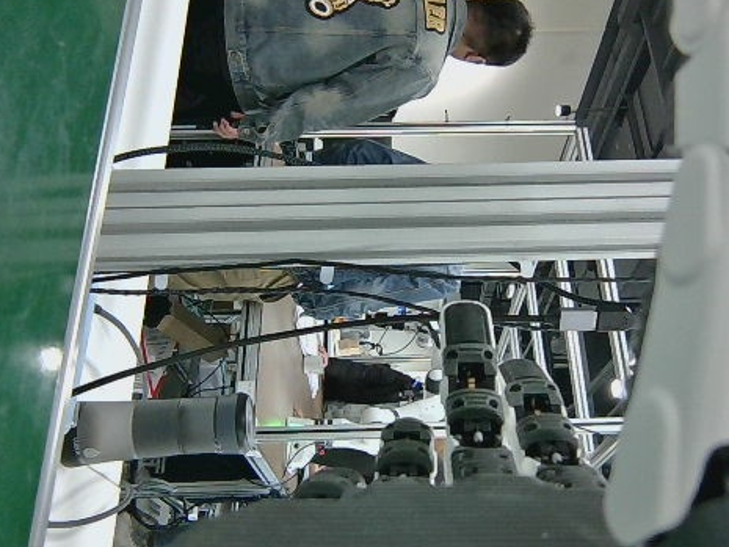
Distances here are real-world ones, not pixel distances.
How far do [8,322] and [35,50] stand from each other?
0.297 feet

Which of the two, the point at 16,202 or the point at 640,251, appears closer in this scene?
the point at 16,202

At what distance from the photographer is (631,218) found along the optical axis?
0.455 meters

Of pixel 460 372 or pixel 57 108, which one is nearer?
pixel 460 372

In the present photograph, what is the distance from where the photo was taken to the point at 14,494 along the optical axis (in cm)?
22.9

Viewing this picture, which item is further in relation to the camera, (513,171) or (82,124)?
(513,171)

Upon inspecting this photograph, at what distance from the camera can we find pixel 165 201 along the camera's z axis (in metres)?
0.464

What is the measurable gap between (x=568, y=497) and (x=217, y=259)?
38.9 centimetres

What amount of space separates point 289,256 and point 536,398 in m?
0.262

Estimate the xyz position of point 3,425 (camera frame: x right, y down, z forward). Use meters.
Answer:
(-0.108, 0.046, 0.223)

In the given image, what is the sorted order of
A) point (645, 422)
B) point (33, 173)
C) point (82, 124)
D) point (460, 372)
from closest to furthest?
point (645, 422)
point (460, 372)
point (33, 173)
point (82, 124)

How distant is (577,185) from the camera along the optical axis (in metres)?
0.460

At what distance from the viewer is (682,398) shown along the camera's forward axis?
2.63 inches

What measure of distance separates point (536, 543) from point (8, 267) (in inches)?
7.72

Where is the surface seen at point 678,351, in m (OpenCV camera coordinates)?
(0.030, 0.008, 0.068)

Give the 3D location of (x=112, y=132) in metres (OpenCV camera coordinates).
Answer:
(-0.111, -0.062, 0.329)

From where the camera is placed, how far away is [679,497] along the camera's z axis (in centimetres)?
6.6

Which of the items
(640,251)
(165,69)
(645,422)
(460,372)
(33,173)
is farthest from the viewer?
(165,69)

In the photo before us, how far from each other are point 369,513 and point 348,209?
373 millimetres

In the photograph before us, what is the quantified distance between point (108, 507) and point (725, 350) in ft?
3.653

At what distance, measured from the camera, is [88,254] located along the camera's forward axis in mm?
297

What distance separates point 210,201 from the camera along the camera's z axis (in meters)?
0.462

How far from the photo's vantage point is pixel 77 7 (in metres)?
0.286
